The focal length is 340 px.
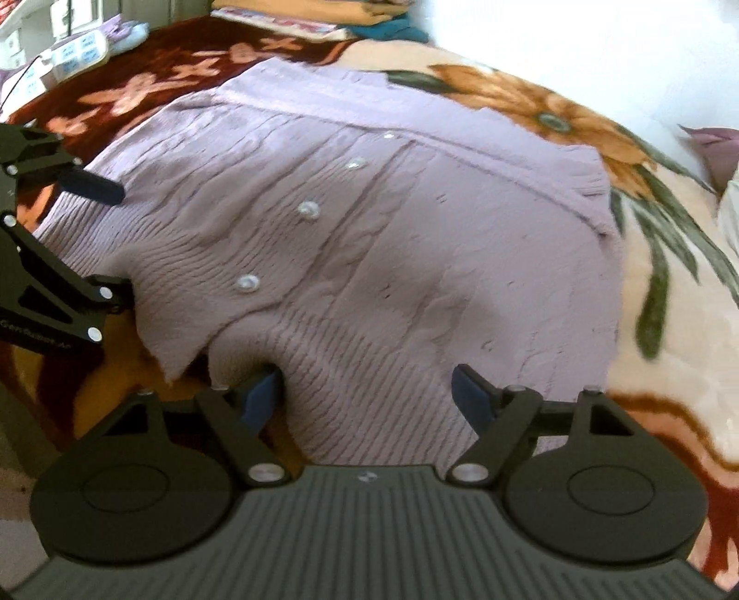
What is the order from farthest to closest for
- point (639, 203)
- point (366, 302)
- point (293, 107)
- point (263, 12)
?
point (263, 12) > point (639, 203) > point (293, 107) > point (366, 302)

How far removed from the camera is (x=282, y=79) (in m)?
0.350

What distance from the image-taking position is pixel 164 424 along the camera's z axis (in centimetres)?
6.6

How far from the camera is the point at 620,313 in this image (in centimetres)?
21.7

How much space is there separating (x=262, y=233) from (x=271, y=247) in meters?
0.012

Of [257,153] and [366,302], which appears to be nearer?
[366,302]

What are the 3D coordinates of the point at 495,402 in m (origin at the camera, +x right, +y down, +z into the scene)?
(0.038, 0.034, 0.096)

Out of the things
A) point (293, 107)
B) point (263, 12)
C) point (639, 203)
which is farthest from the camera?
point (263, 12)

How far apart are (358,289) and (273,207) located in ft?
0.262

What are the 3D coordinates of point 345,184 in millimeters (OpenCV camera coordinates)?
(-17, -73, 234)

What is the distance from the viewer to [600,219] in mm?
247

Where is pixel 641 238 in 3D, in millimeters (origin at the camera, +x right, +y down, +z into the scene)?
(278, -52, 270)

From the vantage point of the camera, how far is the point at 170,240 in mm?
180

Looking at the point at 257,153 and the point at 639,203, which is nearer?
the point at 257,153

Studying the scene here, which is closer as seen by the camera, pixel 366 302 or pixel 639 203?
pixel 366 302

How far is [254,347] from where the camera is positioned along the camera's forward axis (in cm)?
13.5

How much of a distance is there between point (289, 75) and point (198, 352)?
36.7 cm

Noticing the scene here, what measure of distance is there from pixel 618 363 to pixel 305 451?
214mm

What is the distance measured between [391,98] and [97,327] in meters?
0.401

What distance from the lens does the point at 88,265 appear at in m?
0.167

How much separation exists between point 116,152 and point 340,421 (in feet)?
0.940

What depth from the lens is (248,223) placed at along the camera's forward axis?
0.662 feet

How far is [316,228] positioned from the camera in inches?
8.16
